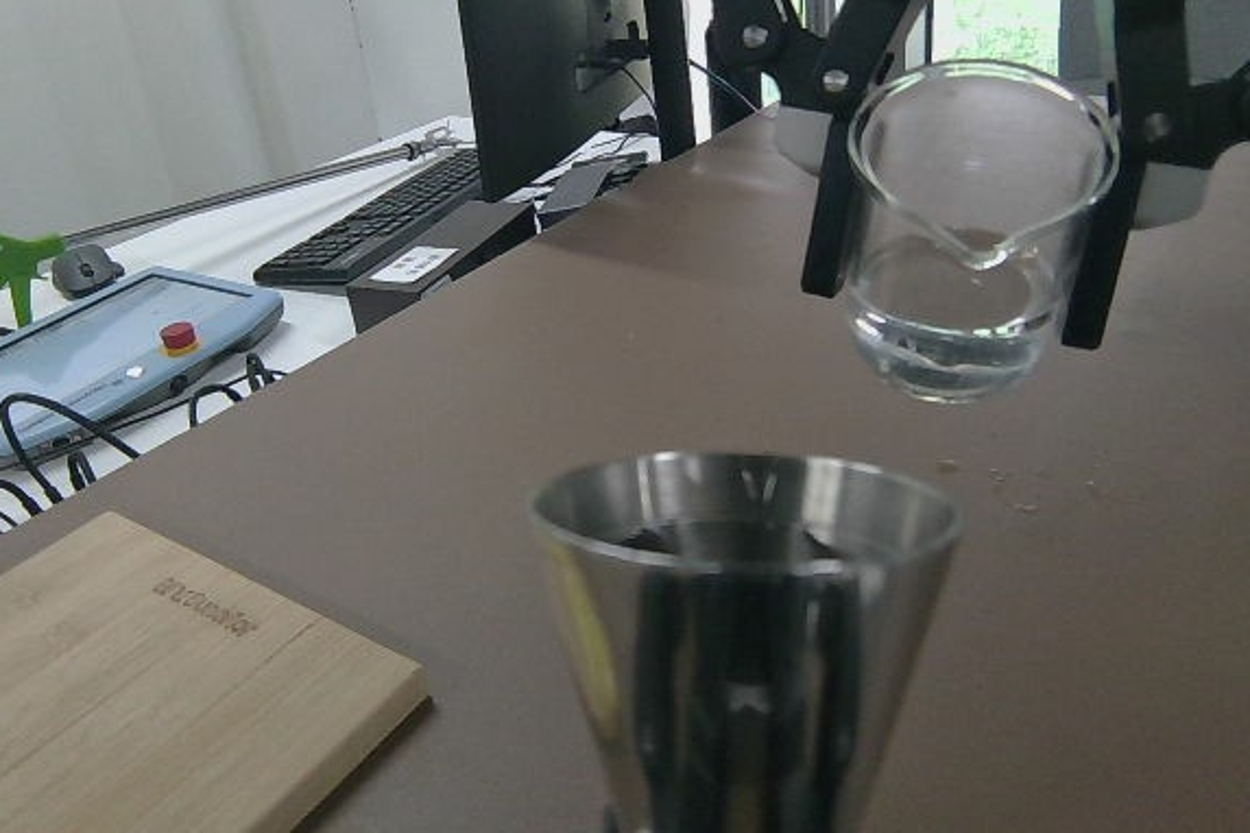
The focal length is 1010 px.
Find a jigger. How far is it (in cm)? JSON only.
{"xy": [742, 598], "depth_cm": 9.0}
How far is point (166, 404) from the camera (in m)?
0.889
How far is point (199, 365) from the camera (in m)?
0.922
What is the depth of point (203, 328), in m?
0.959
